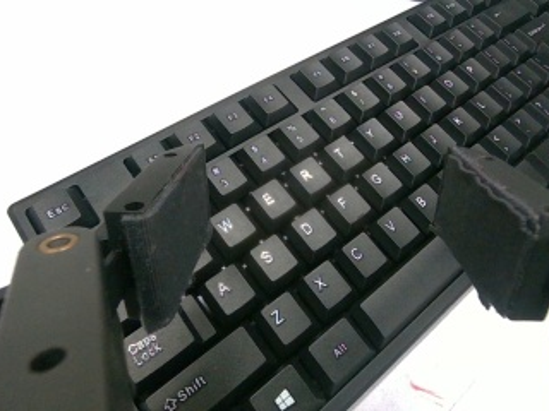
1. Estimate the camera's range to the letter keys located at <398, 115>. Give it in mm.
roughly 168 millimetres
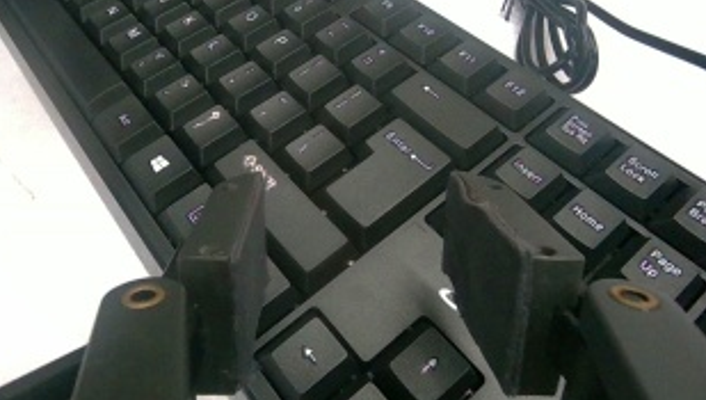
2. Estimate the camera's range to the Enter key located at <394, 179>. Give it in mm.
roughly 139 millimetres
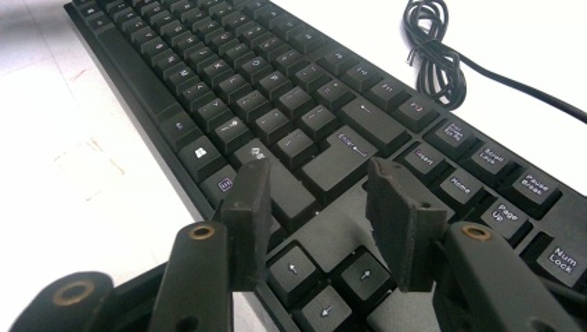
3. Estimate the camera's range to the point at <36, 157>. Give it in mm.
roughly 178 millimetres
